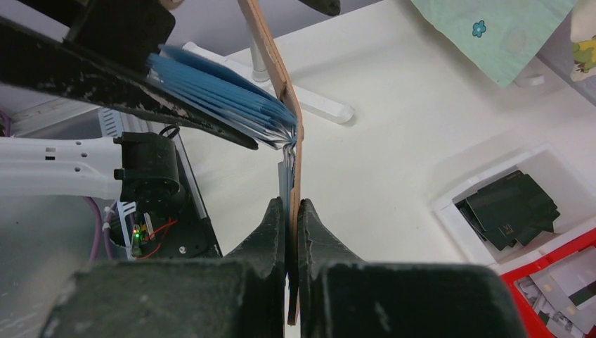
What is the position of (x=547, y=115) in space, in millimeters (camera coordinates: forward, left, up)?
(543, -453, 99)

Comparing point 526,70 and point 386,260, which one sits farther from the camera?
point 526,70

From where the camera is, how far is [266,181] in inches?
19.80

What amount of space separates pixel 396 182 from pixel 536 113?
0.998ft

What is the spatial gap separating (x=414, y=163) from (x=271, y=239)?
46.2 centimetres

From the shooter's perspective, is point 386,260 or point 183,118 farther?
point 386,260

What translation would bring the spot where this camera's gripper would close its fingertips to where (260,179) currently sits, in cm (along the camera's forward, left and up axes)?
(35.5, 5.8, 0.1)

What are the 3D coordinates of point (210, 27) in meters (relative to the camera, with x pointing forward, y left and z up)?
(0.612, 0.174, 0.289)

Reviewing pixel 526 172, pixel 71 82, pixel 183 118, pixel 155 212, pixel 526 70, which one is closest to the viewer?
pixel 71 82

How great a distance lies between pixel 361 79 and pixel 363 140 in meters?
0.138

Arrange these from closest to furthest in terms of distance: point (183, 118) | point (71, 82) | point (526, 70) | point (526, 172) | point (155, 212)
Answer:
point (71, 82)
point (183, 118)
point (155, 212)
point (526, 172)
point (526, 70)

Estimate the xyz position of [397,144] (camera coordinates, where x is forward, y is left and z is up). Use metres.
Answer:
(0.524, -0.174, 0.044)

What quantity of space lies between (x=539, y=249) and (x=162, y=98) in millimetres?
441

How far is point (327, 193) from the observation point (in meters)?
0.488

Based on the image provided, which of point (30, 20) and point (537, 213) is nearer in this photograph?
point (537, 213)

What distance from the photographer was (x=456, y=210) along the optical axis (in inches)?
16.74

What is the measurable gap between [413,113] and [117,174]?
0.479 metres

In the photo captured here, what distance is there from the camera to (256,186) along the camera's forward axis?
49.9 centimetres

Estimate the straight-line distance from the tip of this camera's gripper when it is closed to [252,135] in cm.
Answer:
4.1

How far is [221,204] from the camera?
48.9 centimetres

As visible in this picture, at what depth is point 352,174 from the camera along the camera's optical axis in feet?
1.646

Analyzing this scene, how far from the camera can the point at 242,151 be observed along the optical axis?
1.735 feet

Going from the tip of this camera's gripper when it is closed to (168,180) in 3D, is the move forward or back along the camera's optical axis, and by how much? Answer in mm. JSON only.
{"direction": "forward", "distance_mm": 221}

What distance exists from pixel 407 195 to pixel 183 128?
0.409m

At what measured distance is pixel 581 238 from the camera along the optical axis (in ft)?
1.208

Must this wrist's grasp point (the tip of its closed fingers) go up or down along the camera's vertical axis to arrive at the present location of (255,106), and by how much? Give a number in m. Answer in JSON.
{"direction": "up", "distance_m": 0.042}

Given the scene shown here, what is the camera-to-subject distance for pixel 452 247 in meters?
0.443
